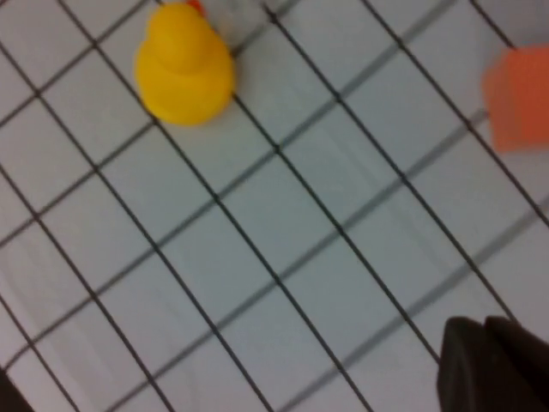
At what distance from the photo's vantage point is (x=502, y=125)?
245 mm

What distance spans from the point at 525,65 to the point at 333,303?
0.140 meters

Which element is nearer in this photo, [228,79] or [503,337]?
[503,337]

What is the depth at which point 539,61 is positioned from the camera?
9.03 inches

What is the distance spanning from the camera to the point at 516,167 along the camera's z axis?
257 millimetres

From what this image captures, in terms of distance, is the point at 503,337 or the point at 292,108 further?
the point at 292,108

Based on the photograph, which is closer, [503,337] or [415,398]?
[503,337]

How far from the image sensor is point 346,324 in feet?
0.849

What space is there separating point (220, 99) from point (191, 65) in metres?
0.024

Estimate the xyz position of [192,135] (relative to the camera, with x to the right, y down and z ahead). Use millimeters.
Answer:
(-39, -40, 271)

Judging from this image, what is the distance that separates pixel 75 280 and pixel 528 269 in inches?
8.95

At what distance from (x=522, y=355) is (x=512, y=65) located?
0.174m

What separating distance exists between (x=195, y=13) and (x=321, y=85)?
0.234 feet

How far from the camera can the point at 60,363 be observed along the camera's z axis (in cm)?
26.9

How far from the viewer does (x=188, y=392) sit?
10.35 inches

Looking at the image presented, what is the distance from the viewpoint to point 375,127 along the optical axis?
0.866ft

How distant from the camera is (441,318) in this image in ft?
0.839

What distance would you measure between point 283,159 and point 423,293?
0.318ft

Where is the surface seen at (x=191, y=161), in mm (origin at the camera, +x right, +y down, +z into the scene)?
(-40, -26, 270)

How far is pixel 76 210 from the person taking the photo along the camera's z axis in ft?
0.896

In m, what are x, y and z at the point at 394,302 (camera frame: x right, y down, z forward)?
(0.063, 0.045, 0.258)

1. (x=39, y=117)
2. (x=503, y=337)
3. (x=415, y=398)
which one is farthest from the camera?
(x=39, y=117)

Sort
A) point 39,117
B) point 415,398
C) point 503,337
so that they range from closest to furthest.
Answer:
1. point 503,337
2. point 415,398
3. point 39,117
